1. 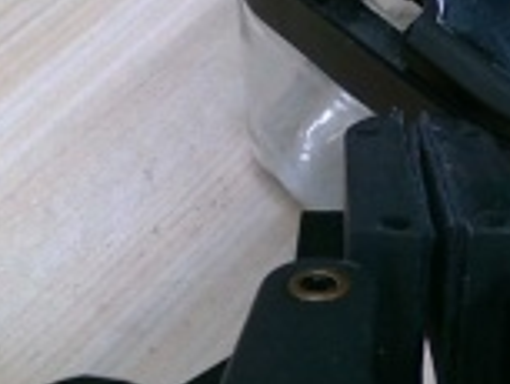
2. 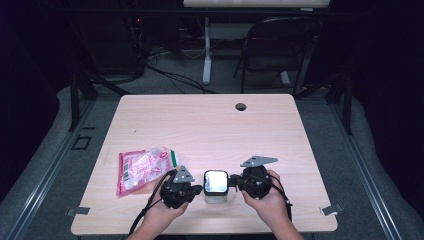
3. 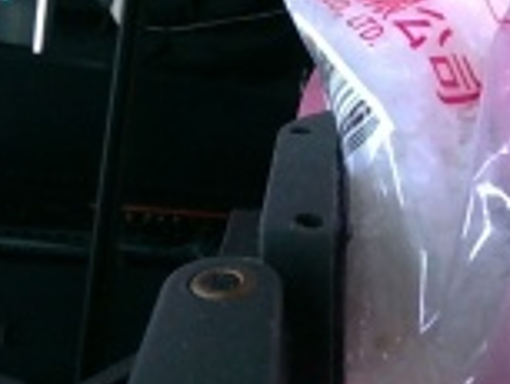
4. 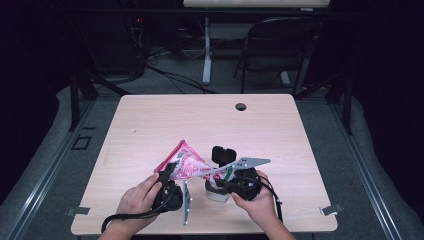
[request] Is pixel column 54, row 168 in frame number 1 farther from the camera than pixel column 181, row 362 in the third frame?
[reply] yes
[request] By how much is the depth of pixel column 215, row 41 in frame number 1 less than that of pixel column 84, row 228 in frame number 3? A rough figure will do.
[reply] 165 cm
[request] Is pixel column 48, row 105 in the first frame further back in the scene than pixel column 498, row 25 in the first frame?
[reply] yes
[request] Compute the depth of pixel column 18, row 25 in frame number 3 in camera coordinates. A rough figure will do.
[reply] 160 cm
